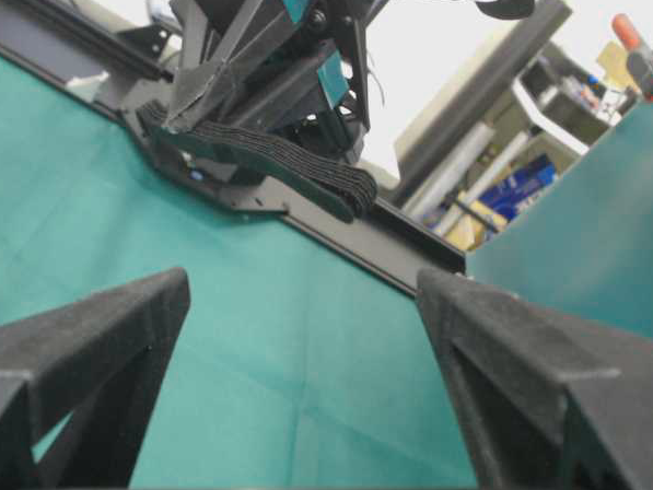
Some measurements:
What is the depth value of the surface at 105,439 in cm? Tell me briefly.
11.8cm.

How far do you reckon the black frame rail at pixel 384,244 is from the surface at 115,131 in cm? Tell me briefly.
approx 36.9cm

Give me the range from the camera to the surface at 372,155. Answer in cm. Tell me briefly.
Looks like 128.1cm.

